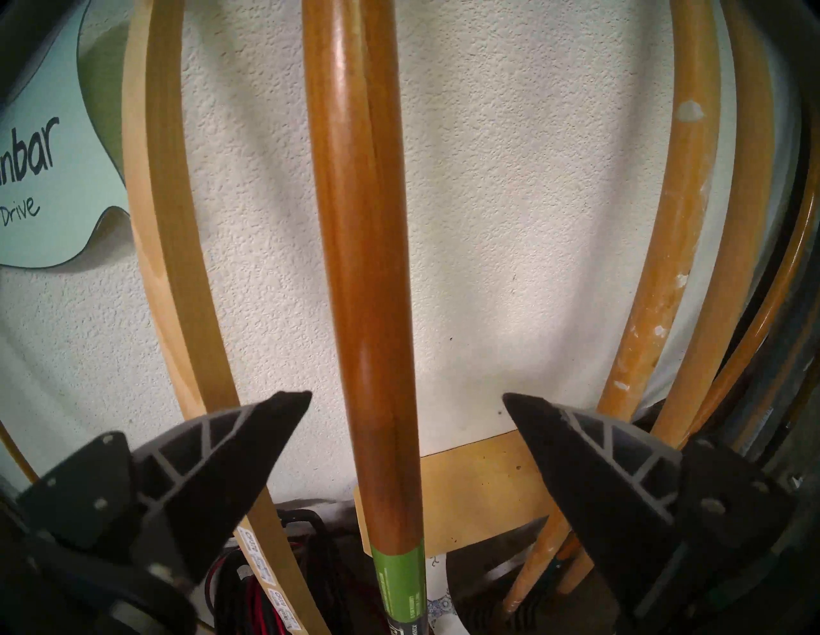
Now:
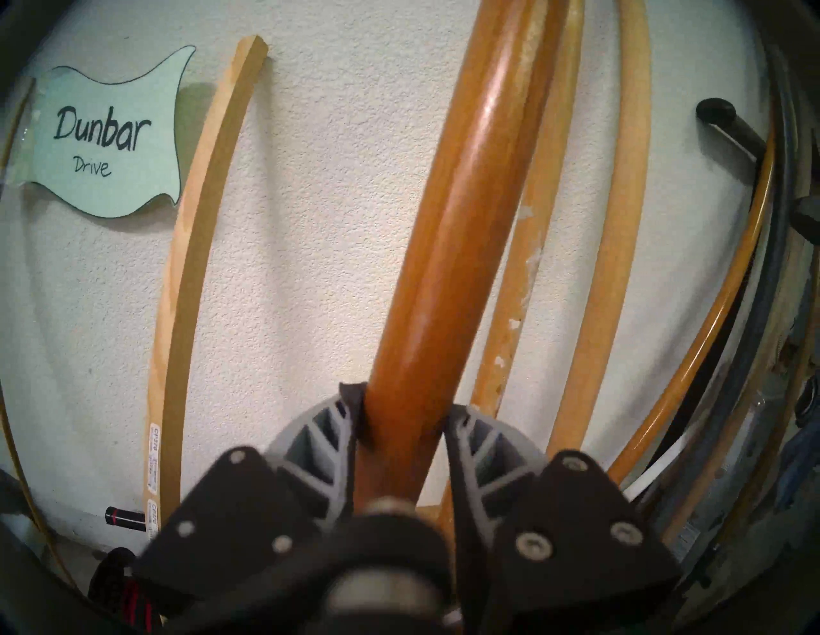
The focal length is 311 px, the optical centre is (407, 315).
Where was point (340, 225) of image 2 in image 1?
hidden
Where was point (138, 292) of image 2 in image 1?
[141, 330]
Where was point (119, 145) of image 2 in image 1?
[35, 168]
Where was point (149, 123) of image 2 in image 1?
[57, 121]
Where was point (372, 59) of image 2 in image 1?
out of view
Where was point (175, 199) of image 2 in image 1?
[126, 206]
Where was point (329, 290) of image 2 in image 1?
hidden
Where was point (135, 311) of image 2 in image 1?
[149, 351]
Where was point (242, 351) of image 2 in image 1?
[293, 353]
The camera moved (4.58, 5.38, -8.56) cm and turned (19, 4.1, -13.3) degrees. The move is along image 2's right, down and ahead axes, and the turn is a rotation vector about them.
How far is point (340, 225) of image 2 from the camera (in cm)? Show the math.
In image 1: hidden, so can't triangulate
Estimated depth ~ 29.9 cm
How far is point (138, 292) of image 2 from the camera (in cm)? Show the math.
In image 1: (141, 330)
Lens distortion: too large to triangulate
Estimated depth ~ 28.3 cm
